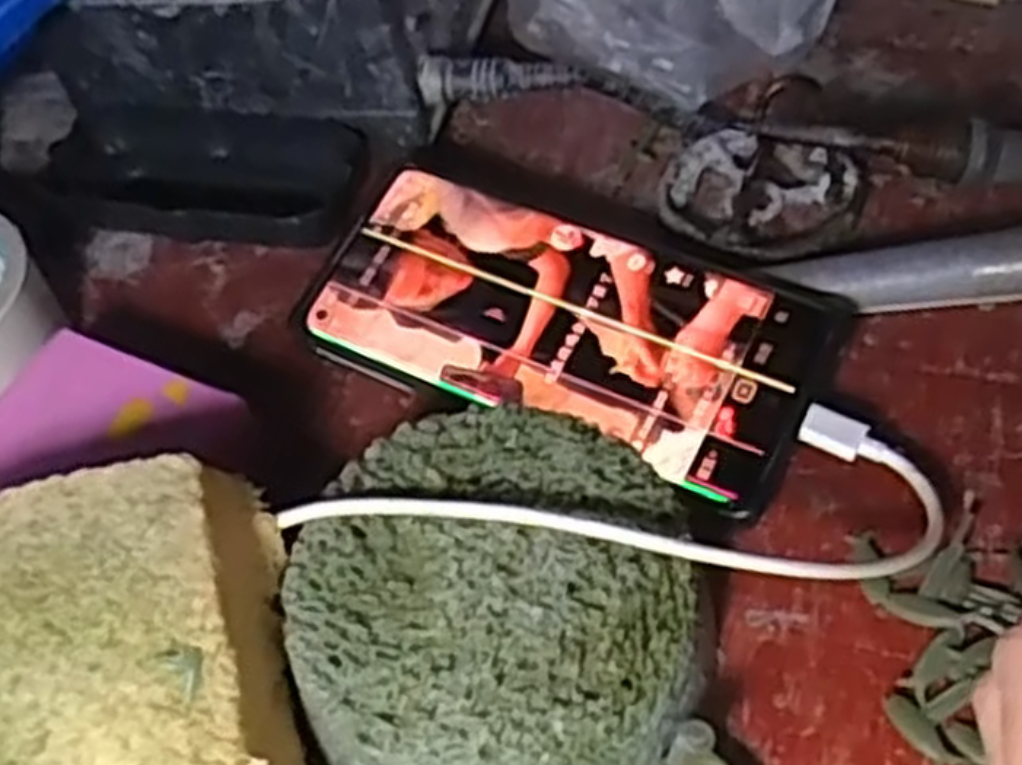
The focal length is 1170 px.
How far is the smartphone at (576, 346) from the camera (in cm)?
36.7
